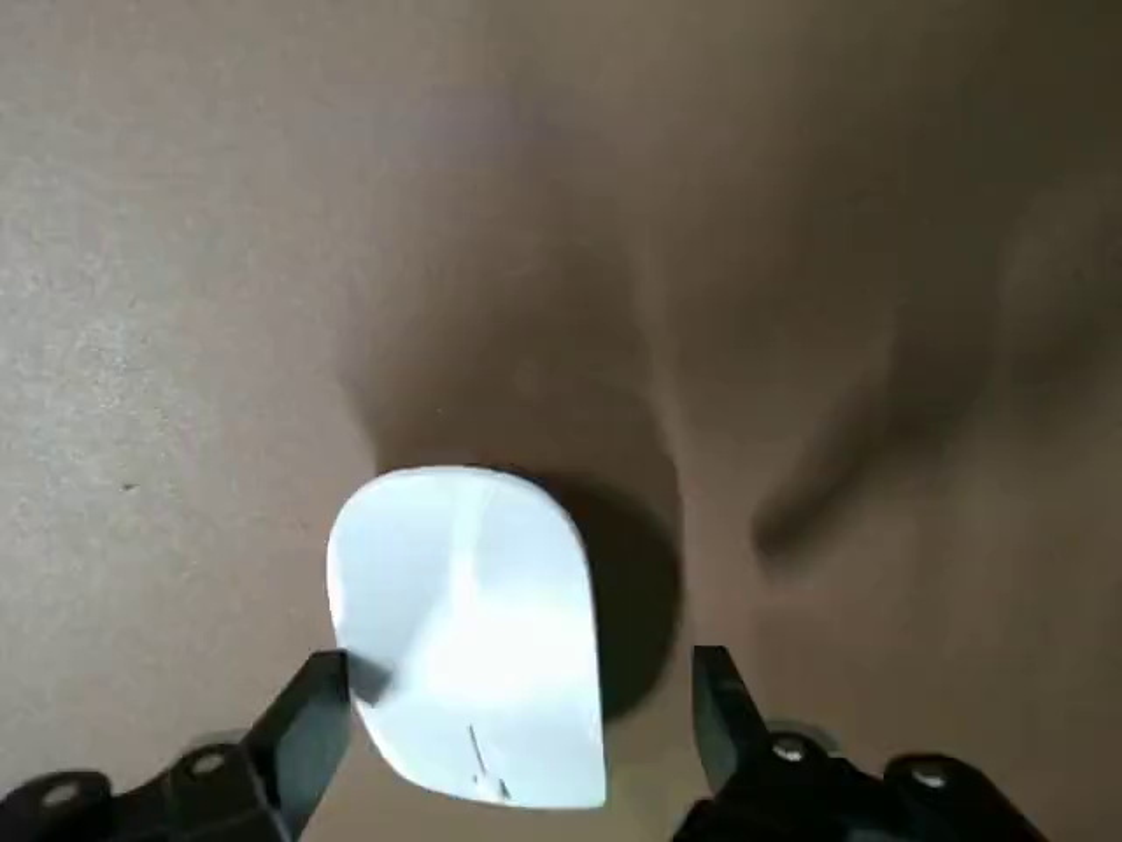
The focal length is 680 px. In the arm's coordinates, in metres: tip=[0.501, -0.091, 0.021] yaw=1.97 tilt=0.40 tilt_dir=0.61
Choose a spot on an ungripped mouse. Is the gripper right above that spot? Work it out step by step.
Ungripped mouse: at (467, 604)
Where the gripper would land: (526, 661)
Offset right in the image: about -0.011 m
Offset up in the image: about 0.024 m
Image right, in the arm's axes = (cos(yaw), sin(yaw)) = (cos(1.97), sin(1.97)) = (-0.389, 0.921)
Image up, in the arm's axes = (-sin(yaw), cos(yaw)) = (-0.921, -0.389)
Move = offset right * image right + offset up * image up = -0.011 * (-0.389, 0.921) + 0.024 * (-0.921, -0.389) = (-0.018, -0.019) m
Goal = tip + move = (0.501, -0.091) + (-0.018, -0.019) = (0.483, -0.110) m
Distance to move = sqrt((-0.018)^2 + (-0.019)^2) = 0.026 m
Lined up (within 0.02 m)? 0.026 >= 0.02, so no
